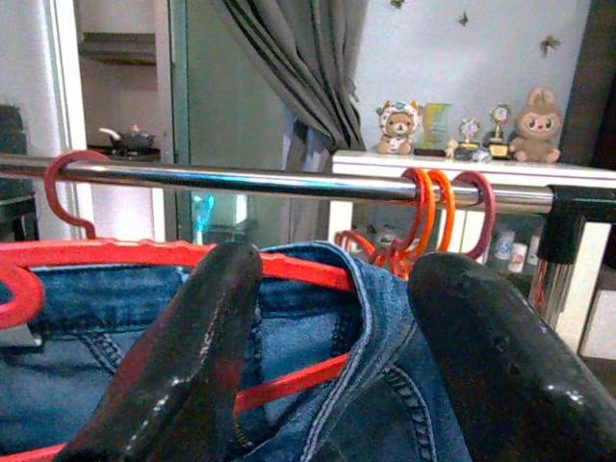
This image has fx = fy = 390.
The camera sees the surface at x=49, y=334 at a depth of 0.147 m.
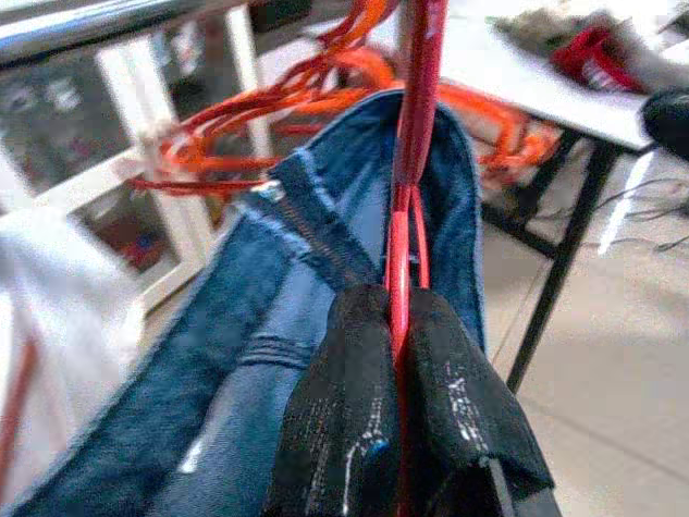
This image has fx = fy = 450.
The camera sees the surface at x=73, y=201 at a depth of 0.880 m.
